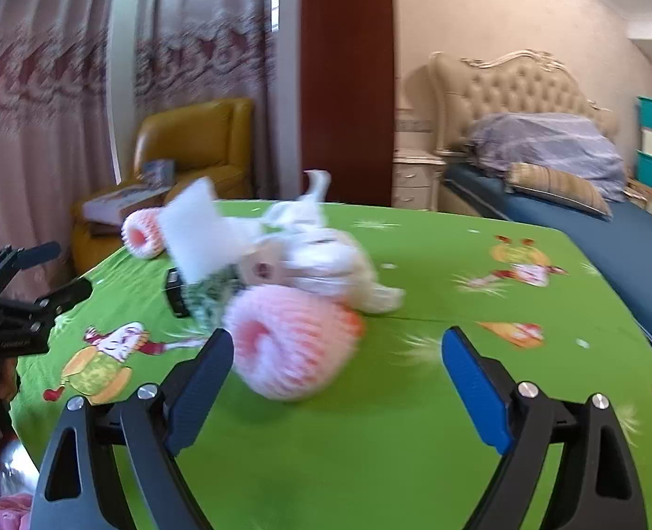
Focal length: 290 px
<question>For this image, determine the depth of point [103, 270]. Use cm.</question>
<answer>37.3 centimetres.</answer>
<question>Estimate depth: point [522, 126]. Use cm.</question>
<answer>124.8 centimetres.</answer>
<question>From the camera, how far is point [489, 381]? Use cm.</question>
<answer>7.3 centimetres.</answer>
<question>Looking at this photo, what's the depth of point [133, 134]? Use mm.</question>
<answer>1549 millimetres.</answer>
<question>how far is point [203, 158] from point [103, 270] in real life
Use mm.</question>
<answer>1326 millimetres.</answer>
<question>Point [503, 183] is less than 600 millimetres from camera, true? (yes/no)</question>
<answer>No.</answer>
